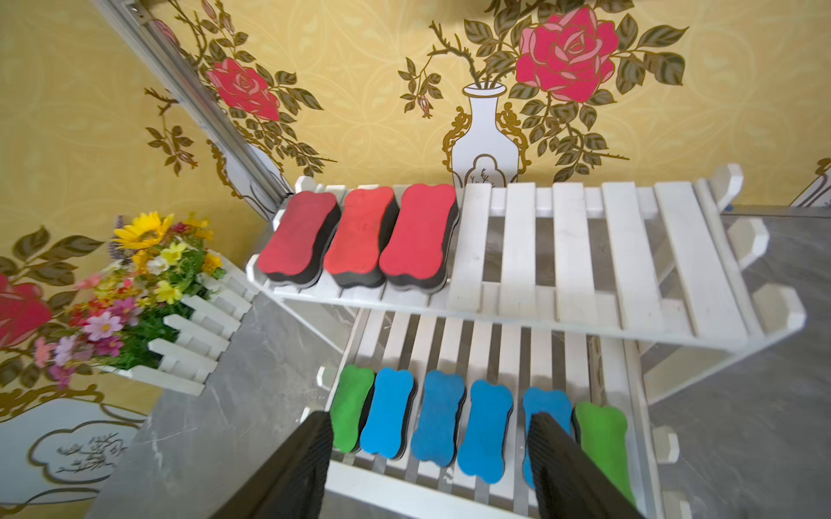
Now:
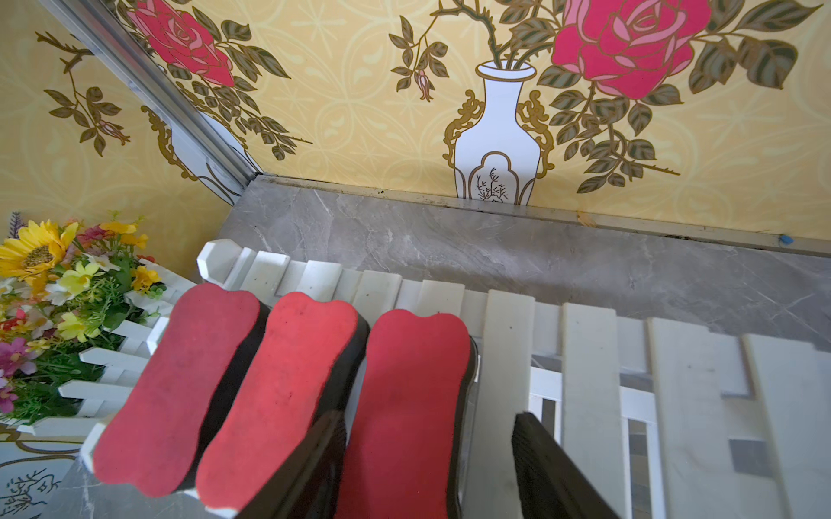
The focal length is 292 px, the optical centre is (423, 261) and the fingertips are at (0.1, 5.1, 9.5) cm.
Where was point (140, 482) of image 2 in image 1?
[284, 268]
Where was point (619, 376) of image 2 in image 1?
[535, 210]
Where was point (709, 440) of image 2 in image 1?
[577, 225]
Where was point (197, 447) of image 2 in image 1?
[312, 254]
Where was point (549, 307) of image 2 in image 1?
[500, 189]
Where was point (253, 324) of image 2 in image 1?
[332, 208]
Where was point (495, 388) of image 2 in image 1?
[468, 226]
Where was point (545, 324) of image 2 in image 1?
[497, 196]
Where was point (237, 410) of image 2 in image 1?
[338, 235]
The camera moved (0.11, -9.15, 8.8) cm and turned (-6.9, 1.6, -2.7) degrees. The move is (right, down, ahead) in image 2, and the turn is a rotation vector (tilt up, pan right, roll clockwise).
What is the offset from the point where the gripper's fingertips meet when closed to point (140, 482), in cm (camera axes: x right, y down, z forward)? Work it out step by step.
Same point in image 1: (284, 268)
Lens distortion: small
Without the rotation = (284, 268) rotated by (6.9, -1.6, 2.7) degrees = (274, 226)
Disparity in y = 226 - 482 = -256 px
Pixels from centre = 226 - 261 = -35 px
Depth = (focal length * move down - pixels from centre * move ahead) / disparity = (292 * (-9.15) - (-35) * 8.8) / (-256) = (-2671.8 - (-308)) / (-256) = -2363.8 / (-256) = 9.2 cm
Right of the camera ≈ -9.0 cm
Down from the camera ≈ 6.5 cm
Offset = (right, down, depth) - fingertips = (-9.0, 6.5, 9.2) - (0.1, 5.1, 9.5) = (-9.1, 1.4, -0.3) cm
Between the fingers? no
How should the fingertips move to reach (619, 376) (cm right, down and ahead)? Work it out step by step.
Same point in image 1: (535, 210)
Lens distortion: small
Without the rotation = (535, 210) rotated by (6.9, -1.6, 2.7) degrees = (532, 179)
Disparity in y = 179 - 376 = -197 px
Pixels from centre = 179 - 261 = -82 px
Depth = (focal length * move down - pixels from centre * move ahead) / disparity = (292 * (-9.15) - (-82) * 8.8) / (-197) = (-2671.8 - (-721.6)) / (-197) = -1950.2 / (-197) = 9.9 cm
Right of the camera ≈ 6.6 cm
Down from the camera ≈ 3.6 cm
Offset = (right, down, depth) - fingertips = (6.6, 3.6, 9.9) - (0.1, 5.1, 9.5) = (6.5, -1.5, 0.4) cm
Between the fingers? no
